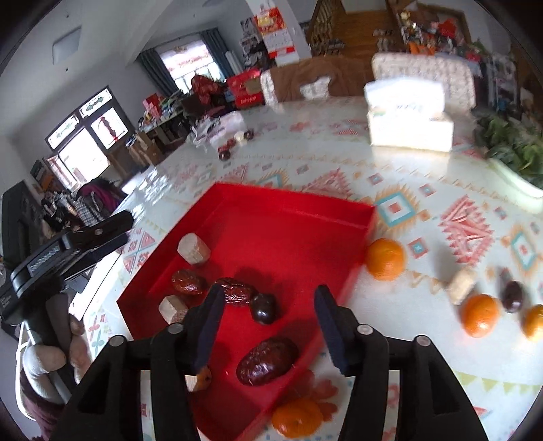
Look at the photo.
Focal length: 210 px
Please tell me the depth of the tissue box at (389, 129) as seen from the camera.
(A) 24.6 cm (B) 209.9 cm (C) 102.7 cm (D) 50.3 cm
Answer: (A) 24.6 cm
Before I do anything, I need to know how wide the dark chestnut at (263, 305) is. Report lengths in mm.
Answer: 22 mm
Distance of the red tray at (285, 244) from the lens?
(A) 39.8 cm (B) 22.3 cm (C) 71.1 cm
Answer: (B) 22.3 cm
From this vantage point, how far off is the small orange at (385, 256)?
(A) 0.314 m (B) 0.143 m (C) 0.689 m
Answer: (B) 0.143 m
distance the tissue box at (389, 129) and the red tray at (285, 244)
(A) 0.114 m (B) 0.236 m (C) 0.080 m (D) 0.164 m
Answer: (B) 0.236 m
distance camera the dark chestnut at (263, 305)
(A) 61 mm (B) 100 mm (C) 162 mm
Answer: (C) 162 mm
